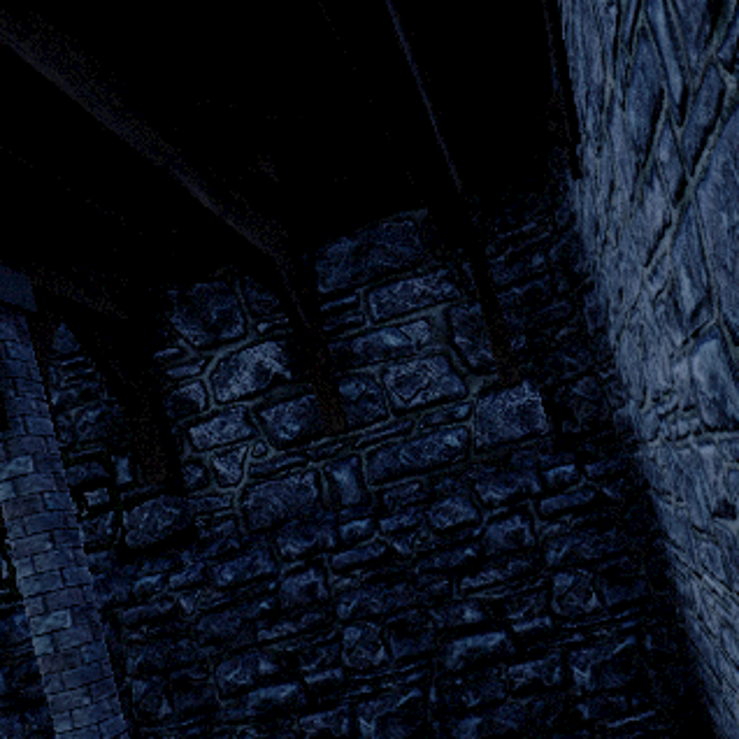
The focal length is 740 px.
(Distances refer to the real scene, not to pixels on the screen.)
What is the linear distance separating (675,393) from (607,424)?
3.51 m

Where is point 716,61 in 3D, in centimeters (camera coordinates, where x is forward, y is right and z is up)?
(210, 97, 84)

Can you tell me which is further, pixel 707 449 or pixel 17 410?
pixel 17 410

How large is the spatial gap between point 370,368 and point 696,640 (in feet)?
14.3

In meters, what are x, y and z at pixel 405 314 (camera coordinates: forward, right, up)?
(8.26, 0.44, 0.52)

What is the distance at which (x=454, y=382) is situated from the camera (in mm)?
7982

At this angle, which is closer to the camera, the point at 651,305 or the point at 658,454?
the point at 651,305

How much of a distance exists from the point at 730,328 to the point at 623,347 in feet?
11.5

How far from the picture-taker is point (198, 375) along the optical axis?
8.80 metres

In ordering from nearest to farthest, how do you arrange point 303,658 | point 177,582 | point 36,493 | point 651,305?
point 651,305, point 36,493, point 303,658, point 177,582

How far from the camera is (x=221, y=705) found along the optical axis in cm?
760

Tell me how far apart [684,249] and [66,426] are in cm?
789

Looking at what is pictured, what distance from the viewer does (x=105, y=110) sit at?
5394 mm

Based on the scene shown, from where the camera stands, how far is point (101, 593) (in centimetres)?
856

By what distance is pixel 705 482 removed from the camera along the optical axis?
3.66 m

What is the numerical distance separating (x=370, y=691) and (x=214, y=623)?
5.88 feet

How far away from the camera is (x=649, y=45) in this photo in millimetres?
2856

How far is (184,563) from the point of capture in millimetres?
8348

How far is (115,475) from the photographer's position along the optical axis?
8.99 metres

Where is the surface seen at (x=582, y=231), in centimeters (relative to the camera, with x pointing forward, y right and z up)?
(712, 204, 127)

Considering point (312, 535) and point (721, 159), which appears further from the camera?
point (312, 535)

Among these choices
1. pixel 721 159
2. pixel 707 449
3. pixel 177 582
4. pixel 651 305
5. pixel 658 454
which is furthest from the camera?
pixel 177 582

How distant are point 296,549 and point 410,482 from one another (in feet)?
4.54
